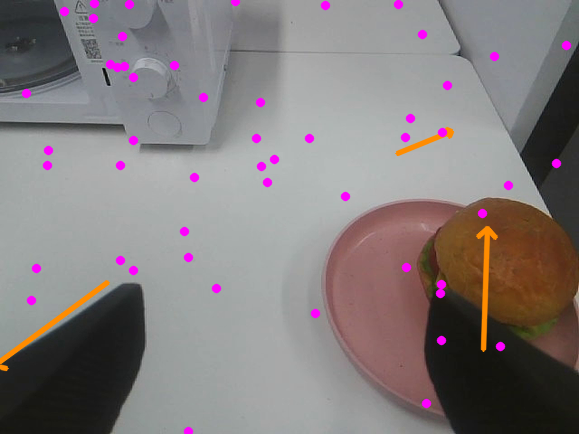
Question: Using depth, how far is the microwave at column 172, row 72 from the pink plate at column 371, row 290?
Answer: Roughly 282 mm

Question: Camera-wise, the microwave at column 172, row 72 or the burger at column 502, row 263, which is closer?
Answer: The burger

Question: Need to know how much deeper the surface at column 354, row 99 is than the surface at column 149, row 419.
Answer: Roughly 272 mm

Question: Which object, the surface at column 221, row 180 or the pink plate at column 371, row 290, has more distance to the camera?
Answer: The surface at column 221, row 180

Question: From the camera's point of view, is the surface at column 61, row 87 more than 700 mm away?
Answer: No

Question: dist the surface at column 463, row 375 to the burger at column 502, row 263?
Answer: Roughly 249 mm

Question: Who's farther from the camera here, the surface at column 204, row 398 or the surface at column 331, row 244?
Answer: The surface at column 331, row 244

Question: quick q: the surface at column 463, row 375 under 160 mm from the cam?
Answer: Yes

